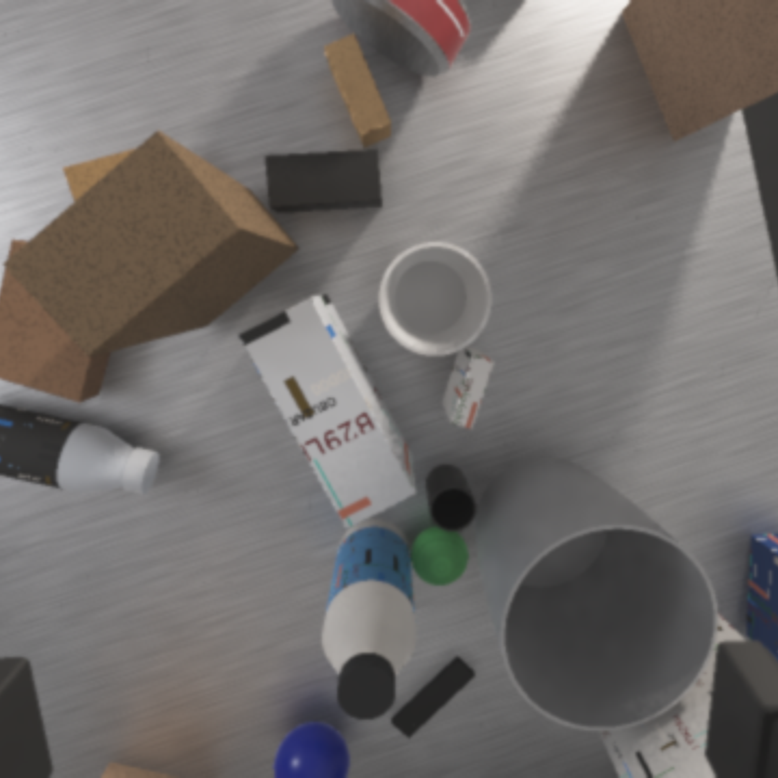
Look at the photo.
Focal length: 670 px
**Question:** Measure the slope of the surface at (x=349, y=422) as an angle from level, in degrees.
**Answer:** 0°

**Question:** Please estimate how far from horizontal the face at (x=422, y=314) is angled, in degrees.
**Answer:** 0°

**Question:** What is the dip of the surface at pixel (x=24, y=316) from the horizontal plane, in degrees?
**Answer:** 0°

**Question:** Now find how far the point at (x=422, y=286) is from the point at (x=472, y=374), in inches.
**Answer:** 3.7 inches

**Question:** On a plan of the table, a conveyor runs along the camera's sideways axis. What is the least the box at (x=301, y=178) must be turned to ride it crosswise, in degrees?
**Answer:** 85°

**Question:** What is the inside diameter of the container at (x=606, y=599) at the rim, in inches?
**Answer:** 4.5 inches

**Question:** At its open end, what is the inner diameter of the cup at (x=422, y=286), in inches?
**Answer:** 2.6 inches

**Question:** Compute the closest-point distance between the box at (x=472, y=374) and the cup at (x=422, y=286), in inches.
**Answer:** 0.2 inches

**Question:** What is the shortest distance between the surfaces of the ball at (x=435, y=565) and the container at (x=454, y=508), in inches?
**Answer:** 0.4 inches

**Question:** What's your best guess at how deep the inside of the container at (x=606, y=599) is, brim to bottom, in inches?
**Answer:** 6.2 inches

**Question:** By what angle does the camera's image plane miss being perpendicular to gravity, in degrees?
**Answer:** 9°

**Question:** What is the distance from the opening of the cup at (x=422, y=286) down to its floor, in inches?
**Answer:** 2.1 inches

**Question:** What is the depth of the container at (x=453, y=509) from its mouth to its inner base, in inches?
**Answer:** 2.1 inches

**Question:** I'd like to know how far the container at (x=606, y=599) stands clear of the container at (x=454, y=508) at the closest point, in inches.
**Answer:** 0.3 inches

